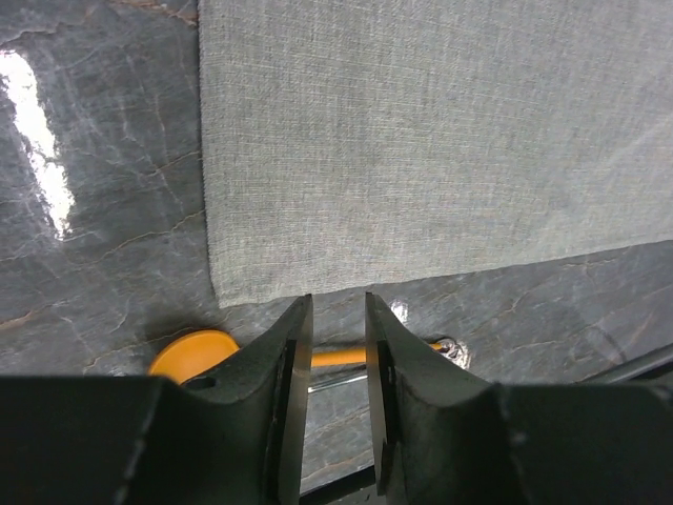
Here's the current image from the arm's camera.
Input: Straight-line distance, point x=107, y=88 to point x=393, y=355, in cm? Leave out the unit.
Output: 13.1
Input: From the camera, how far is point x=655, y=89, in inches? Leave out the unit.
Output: 10.1
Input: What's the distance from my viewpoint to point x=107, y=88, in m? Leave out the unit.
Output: 0.140
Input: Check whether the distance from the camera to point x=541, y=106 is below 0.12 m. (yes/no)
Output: No.
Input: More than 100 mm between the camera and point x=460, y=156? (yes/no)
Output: Yes.
